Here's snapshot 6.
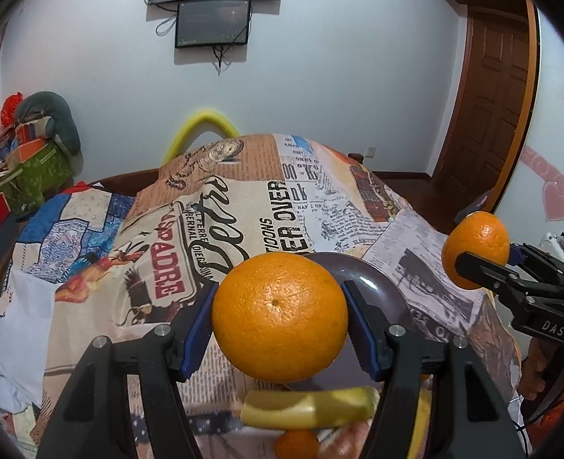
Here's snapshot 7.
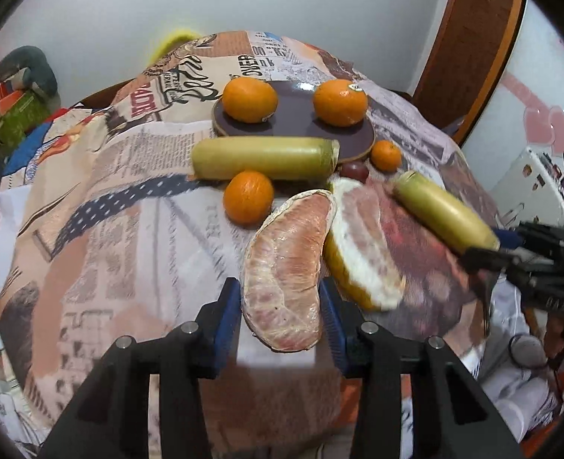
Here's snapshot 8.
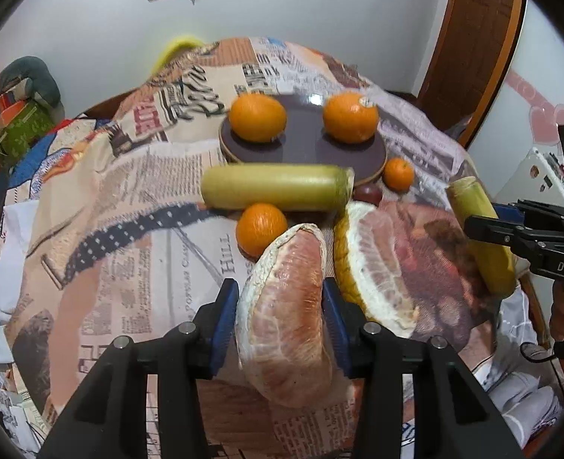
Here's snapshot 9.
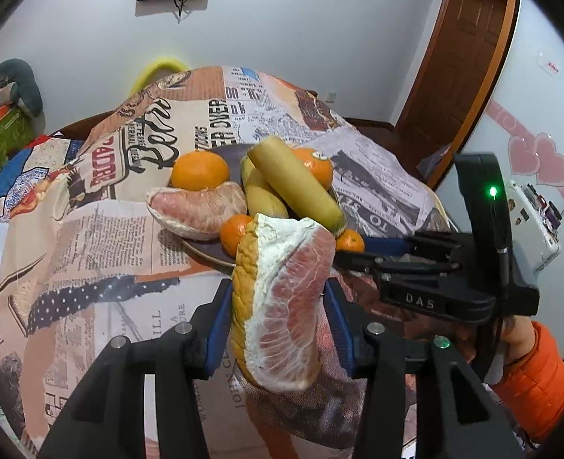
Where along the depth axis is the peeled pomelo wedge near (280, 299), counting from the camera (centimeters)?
10.1
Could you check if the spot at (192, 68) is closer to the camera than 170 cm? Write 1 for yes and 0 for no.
1
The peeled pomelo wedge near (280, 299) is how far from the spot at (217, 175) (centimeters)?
15.6
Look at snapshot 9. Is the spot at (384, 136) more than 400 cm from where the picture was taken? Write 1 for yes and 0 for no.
0
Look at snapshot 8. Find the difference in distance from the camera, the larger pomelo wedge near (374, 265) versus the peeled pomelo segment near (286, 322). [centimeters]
4.5
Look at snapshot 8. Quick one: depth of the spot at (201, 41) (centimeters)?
96.8
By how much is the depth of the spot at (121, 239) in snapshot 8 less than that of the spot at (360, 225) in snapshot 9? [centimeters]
10.3
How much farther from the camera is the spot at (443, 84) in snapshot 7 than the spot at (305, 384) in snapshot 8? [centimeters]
129.4
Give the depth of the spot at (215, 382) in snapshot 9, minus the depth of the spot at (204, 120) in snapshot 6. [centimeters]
-107.3
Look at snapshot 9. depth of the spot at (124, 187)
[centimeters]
22.0
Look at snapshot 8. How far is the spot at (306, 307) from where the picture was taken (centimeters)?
10.2
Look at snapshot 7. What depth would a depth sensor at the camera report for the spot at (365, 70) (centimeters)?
155.0
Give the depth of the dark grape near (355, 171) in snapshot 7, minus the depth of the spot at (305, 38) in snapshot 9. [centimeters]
-95.7
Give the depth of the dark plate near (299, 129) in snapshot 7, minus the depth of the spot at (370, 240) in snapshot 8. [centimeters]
9.5
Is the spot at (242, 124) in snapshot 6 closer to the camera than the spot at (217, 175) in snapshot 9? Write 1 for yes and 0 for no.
0
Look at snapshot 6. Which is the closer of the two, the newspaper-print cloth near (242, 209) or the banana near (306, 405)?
banana
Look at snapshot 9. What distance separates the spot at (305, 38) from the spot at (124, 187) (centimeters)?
158.5
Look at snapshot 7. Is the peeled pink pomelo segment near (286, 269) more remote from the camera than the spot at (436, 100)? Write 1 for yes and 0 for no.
0
